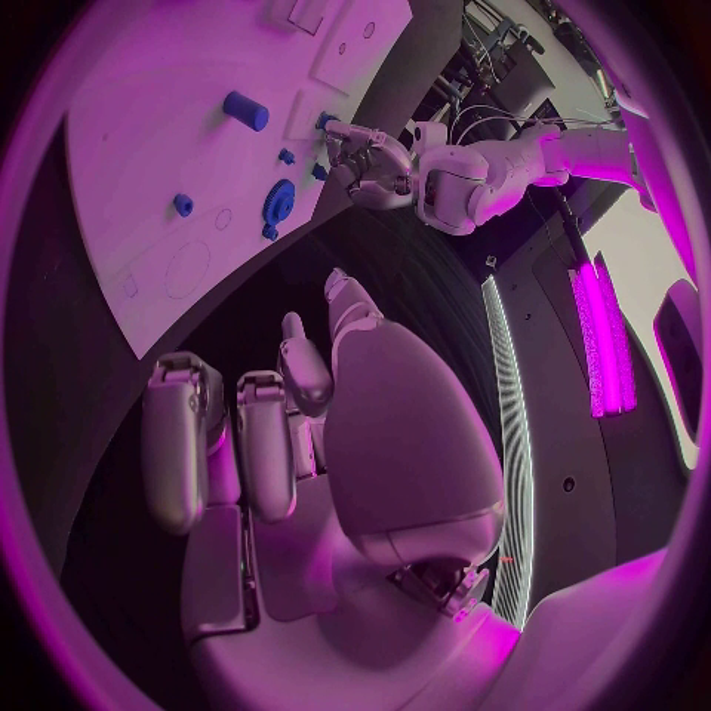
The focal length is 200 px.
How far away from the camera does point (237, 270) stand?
11.12 inches

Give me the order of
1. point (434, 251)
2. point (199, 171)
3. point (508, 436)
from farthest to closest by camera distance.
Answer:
point (434, 251), point (508, 436), point (199, 171)

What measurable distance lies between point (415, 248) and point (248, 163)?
171.9cm

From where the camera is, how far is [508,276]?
1995 millimetres

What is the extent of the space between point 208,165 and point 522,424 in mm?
1732

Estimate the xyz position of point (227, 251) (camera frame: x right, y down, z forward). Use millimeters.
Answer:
(-165, -113, 226)

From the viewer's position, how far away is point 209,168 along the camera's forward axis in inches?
4.82

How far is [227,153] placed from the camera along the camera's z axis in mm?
129

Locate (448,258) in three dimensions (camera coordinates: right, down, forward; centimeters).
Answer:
(112.4, -88.5, 201.7)

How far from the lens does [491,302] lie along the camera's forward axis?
2056 millimetres

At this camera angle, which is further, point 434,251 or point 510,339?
point 434,251

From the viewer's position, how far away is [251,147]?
0.489 feet

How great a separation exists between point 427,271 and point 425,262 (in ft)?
0.318

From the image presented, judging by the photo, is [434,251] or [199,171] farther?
[434,251]

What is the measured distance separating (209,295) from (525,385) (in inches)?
72.58

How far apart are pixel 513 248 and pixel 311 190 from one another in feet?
10.201

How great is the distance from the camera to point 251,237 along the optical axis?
10.20 inches

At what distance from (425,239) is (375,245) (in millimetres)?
939

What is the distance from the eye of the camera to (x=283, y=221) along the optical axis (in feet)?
1.052

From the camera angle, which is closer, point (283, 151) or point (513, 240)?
point (283, 151)

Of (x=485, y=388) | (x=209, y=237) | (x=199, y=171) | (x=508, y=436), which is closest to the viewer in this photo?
(x=199, y=171)

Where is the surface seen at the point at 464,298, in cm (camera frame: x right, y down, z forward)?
(117.1, -46.3, 180.9)

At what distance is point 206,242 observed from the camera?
18.0 centimetres
